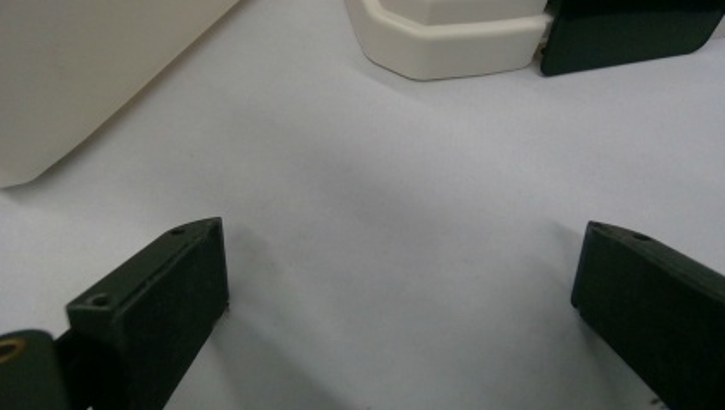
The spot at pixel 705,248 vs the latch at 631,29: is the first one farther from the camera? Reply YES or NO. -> NO
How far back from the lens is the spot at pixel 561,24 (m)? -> Roughly 0.123 m
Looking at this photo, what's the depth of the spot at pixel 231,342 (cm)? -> Roughly 8.3 cm
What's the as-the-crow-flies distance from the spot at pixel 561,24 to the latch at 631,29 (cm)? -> Roughly 2.9 cm
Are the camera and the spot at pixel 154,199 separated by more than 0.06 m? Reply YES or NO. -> YES
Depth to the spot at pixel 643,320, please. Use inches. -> Roughly 2.6 in
